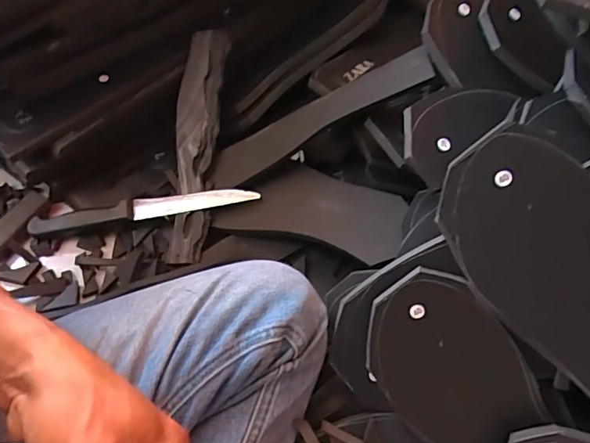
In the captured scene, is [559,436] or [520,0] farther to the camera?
[520,0]

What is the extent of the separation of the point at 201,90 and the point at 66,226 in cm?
21.0

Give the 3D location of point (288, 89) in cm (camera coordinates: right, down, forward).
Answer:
(-0.8, -15.3, 57.5)

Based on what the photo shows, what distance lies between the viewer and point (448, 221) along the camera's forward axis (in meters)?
0.356

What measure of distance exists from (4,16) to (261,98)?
0.269m

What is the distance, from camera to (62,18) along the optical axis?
1.503 feet

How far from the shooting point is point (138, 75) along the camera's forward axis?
0.547 metres

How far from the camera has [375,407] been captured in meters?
0.400

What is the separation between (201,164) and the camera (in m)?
0.528

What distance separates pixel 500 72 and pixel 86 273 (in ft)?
1.505

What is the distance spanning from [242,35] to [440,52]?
0.222 metres

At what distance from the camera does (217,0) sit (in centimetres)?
57.7

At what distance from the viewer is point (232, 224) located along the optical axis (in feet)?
1.673

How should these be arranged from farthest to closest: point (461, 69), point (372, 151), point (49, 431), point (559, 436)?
point (372, 151), point (461, 69), point (559, 436), point (49, 431)

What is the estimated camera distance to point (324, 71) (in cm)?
55.6

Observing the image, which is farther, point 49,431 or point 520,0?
point 520,0

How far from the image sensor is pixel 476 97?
0.432 meters

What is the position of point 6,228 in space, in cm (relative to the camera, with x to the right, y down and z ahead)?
(-32.1, 0.8, 52.6)

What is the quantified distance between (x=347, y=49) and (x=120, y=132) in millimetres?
276

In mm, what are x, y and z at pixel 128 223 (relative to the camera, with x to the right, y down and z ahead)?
(-181, 2, 522)

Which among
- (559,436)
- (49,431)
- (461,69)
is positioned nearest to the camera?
(49,431)

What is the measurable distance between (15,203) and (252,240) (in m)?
0.295

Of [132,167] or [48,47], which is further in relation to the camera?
[132,167]
